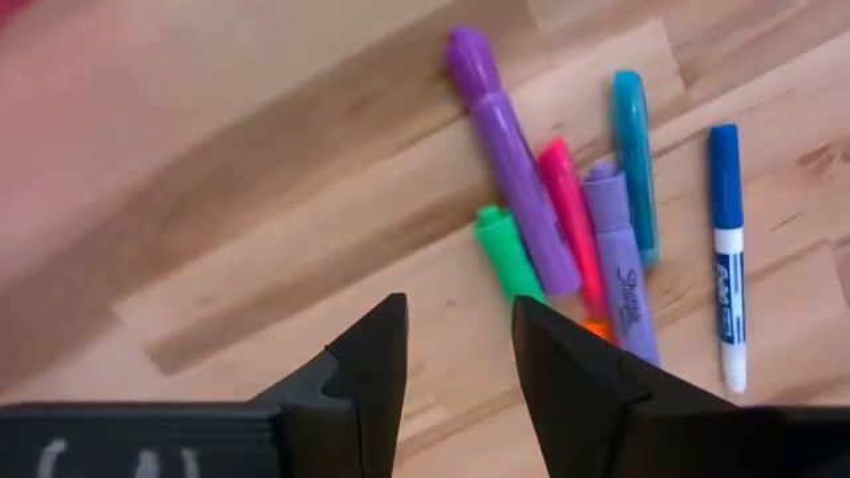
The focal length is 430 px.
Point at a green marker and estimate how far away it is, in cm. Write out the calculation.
Location: (509, 252)
Endpoints: (491, 263), (523, 251)
Size in the image = √((523 - 491)² + (263 - 251)²) = 34 px
Physical size ≈ 1.5 cm
Distance = focal length × physical size / size in the image = 430 × 1.5 / 34 = 19.0 cm
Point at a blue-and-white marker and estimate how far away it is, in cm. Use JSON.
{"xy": [724, 252], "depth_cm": 20.3}
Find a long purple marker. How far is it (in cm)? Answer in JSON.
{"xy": [509, 158], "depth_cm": 18.0}
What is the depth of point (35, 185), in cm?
18.2
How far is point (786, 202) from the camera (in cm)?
20.6
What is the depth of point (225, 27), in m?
0.173
